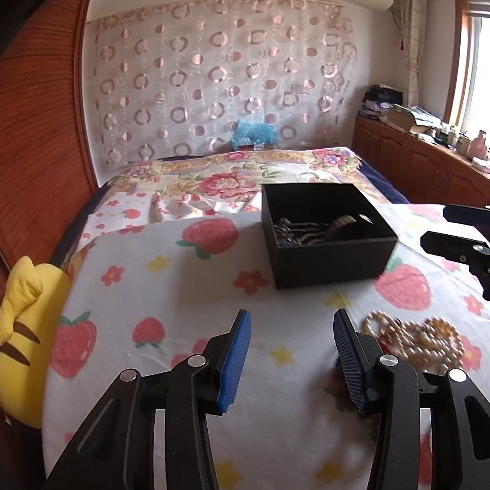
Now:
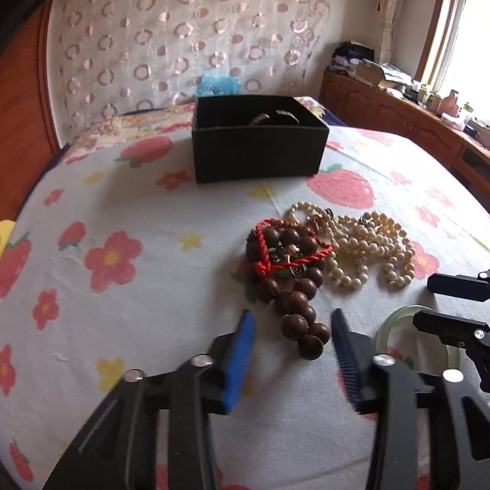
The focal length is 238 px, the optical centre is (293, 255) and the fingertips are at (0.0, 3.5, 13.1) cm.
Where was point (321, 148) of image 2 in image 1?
[389, 254]
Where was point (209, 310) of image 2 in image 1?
[307, 421]
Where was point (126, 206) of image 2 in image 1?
[206, 309]
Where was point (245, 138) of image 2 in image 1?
[326, 254]
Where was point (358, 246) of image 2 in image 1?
[422, 355]
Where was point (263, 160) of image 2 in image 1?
[339, 269]
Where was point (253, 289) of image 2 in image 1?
[342, 401]
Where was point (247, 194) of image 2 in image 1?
[325, 303]
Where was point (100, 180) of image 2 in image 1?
[166, 267]
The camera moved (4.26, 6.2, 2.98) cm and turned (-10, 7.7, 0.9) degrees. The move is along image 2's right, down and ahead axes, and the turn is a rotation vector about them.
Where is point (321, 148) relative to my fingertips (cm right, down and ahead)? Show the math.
Same point in image 1: (389, 254)
Lens distortion: too large to triangulate
Depth: about 21.8 cm
Right of the camera: about 2.9 cm
Down from the camera: about -10.7 cm
From the fingertips = (right, down, depth) - fingertips = (2.9, -10.7, 21.8) - (0.0, 3.5, 13.1) = (2.9, -14.2, 8.7) cm
If I closed now, would that point be between the fingertips? no
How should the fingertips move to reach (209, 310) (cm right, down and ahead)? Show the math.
Same point in image 1: (307, 421)
Lens distortion: too large to triangulate
Depth: about 13.6 cm
Right of the camera: about -5.1 cm
Down from the camera: about 3.3 cm
From the fingertips = (right, down, depth) - fingertips = (-5.1, 3.3, 13.6) - (0.0, 3.5, 13.1) = (-5.1, -0.2, 0.5) cm
If I closed now, would that point be between the fingertips? no
